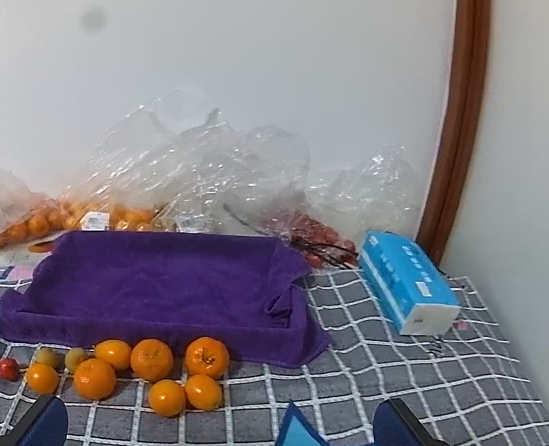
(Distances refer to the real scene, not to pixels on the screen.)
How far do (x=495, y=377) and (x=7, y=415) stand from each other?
0.55 m

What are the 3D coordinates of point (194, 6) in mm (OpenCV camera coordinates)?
(-115, -377, 524)

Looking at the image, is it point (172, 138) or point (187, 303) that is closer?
point (187, 303)

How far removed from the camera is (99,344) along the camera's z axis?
31.8 centimetres

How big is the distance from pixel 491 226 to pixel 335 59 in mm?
401

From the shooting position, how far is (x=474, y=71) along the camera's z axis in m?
0.58

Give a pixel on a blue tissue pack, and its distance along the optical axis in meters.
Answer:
[407,279], 0.434 meters

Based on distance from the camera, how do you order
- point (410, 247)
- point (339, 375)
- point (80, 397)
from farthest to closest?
point (410, 247) → point (339, 375) → point (80, 397)

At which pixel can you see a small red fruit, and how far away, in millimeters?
(8, 368), 268 millimeters

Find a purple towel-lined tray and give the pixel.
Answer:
(156, 285)

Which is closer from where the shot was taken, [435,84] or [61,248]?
[61,248]

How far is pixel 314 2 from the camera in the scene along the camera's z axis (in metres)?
0.55

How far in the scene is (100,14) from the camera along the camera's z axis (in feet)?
1.63

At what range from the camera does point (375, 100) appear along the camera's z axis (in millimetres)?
638

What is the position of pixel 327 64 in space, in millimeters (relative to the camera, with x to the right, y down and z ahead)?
(101, -287, 600)

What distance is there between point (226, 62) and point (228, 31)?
2.26 inches

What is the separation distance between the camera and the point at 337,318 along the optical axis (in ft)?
1.46

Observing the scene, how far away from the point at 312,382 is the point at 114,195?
0.44 metres

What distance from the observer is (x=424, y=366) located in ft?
1.22

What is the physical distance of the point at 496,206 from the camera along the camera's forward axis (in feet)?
1.86
